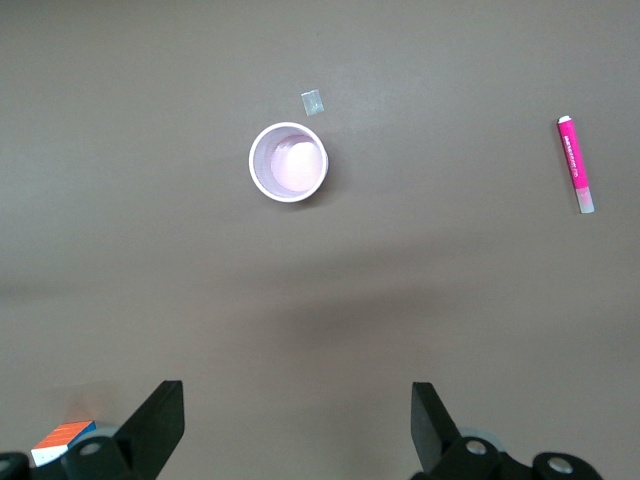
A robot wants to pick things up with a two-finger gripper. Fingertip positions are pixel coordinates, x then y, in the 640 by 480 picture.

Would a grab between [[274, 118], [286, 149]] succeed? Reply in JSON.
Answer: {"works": true}

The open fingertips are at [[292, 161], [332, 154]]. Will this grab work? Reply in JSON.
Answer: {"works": true}

